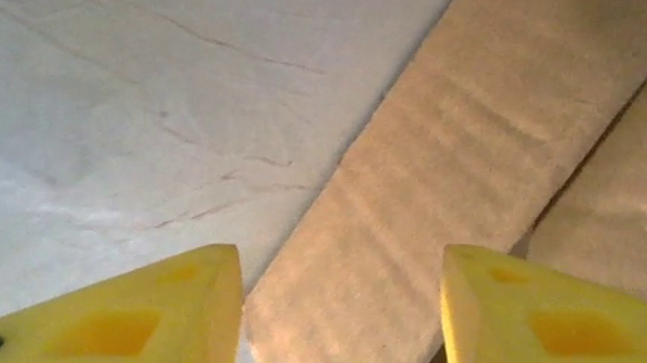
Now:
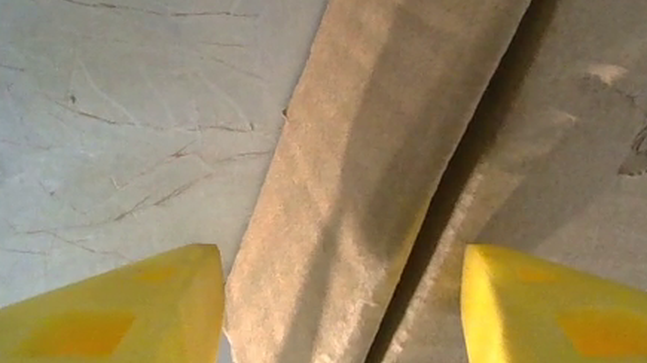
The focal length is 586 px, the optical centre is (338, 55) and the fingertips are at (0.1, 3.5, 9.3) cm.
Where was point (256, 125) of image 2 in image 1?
[293, 162]
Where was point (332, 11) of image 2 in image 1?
[401, 89]
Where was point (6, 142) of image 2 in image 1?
[96, 142]
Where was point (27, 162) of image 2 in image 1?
[106, 164]
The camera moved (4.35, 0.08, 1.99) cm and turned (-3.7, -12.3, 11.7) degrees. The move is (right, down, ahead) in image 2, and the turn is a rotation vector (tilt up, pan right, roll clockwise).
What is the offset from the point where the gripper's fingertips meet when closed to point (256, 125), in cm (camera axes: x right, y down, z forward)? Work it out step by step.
In image 1: (293, 162)
Lens distortion: small
Without the rotation = (293, 162) rotated by (3.7, 12.3, -11.7) degrees = (437, 118)
Shift in x = 437 - 256 = 181 px
Pixels from centre = 437 - 338 = 99 px
Depth = (focal length * move right - pixels from centre * move ahead) / shift = (586 * 4.35 - 99 * 1.99) / 181 = (2549.1 - 197.01) / 181 = 2352.09 / 181 = 13.0 cm
Right of the camera = (x - centre x) * depth / focal length = (256 - 338) * 13.0 / 586 = -1.8 cm
Down from the camera = (y - centre y) * depth / focal length = (125 - 55) * 13.0 / 586 = 1.6 cm
Offset = (right, down, depth) - fingertips = (-1.8, 1.6, 13.0) - (0.1, 3.5, 9.3) = (-1.9, -1.9, 3.7) cm
Between the fingers? no
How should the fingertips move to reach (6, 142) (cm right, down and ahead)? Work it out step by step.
In image 1: (96, 142)
Lens distortion: small
Without the rotation = (96, 142) rotated by (3.7, 12.3, -11.7) degrees = (251, 132)
Shift in x = 251 - 6 = 245 px
Pixels from centre = 251 - 338 = -87 px
Depth = (focal length * move right - pixels from centre * move ahead) / shift = (586 * 4.35 - (-87) * 1.99) / 245 = (2549.1 - (-173.13)) / 245 = 2722.23 / 245 = 11.1 cm
Right of the camera = (x - centre x) * depth / focal length = (6 - 338) * 11.1 / 586 = -6.3 cm
Down from the camera = (y - centre y) * depth / focal length = (142 - 55) * 11.1 / 586 = 1.6 cm
Offset = (right, down, depth) - fingertips = (-6.3, 1.6, 11.1) - (0.1, 3.5, 9.3) = (-6.4, -1.9, 1.8) cm
Between the fingers? no
